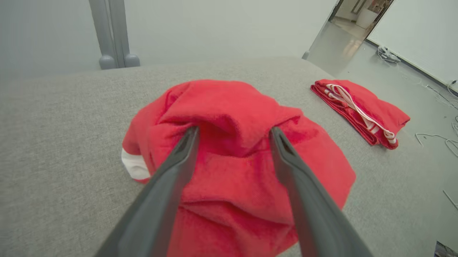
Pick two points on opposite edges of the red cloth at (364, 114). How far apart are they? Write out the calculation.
True size ≈ 18.4 cm
Edges: (314, 84), (396, 133)
Apparent size = sqrt((396 - 314)^2 + (133 - 84)^2) = 96 px
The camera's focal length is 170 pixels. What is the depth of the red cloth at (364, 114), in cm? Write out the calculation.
Depth = focal length * true size / apparent size = 170 * 18.4 / 96 = 32.6 cm
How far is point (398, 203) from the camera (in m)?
0.237
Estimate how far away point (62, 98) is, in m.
0.204
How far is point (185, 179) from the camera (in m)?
0.080
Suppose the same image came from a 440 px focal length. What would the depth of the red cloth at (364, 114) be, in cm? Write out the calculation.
Depth = focal length * true size / apparent size = 440 * 18.4 / 96 = 84.3 cm
